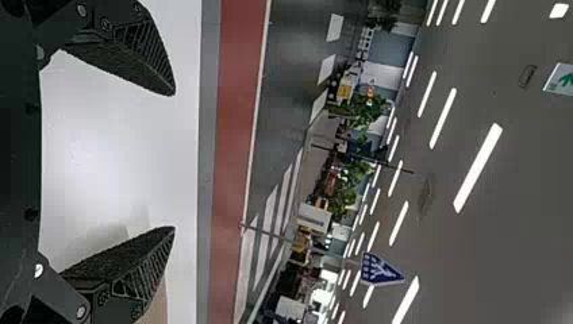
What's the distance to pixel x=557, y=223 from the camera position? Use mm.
2223
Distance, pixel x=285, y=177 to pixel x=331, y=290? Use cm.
763.9
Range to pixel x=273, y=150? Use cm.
438.2
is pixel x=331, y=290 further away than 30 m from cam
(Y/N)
N
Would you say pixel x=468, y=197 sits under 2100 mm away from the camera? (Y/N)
N
